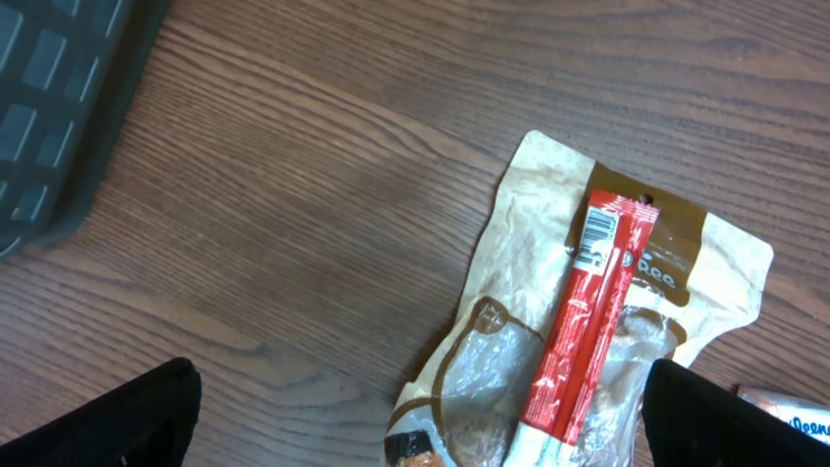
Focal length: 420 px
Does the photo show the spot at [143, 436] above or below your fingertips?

Below.

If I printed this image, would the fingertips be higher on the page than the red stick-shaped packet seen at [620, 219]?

No.

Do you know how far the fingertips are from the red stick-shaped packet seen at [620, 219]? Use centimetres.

16.1 centimetres.

